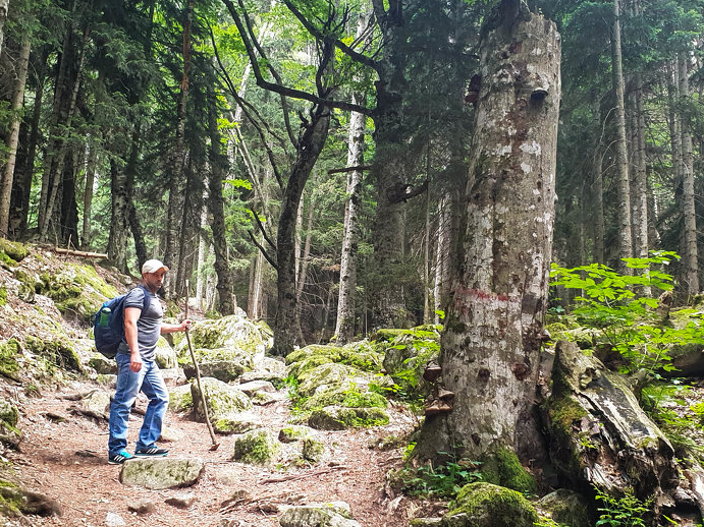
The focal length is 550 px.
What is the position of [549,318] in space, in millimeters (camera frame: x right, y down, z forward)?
(4223, 1181, 11461)

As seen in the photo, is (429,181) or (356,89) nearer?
(429,181)

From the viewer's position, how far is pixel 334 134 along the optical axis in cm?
1937

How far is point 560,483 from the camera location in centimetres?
402

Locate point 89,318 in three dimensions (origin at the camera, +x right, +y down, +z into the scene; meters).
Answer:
(-4.98, 1.06, 10.80)

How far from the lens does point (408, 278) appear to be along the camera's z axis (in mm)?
9936

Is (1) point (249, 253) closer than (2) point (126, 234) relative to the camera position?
No

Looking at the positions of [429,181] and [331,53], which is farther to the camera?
[331,53]

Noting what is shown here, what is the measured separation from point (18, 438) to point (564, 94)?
13.5 meters

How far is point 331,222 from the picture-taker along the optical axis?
22.5m

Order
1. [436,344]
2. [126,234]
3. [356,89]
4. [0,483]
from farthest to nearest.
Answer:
[126,234] → [356,89] → [436,344] → [0,483]

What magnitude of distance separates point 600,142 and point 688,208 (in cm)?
305

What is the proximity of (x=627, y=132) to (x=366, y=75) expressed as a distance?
7.79 metres

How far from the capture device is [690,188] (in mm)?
14446

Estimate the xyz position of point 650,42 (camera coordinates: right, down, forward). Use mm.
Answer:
(6915, -5117, 12266)

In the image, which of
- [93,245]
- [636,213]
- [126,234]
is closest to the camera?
[636,213]

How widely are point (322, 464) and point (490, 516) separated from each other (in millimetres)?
2346

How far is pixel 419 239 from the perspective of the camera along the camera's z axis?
1056 centimetres

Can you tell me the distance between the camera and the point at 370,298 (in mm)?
10487

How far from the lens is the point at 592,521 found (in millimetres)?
3615

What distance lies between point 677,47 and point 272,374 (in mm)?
12066

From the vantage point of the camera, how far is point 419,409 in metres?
5.83

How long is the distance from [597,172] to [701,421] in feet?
34.7
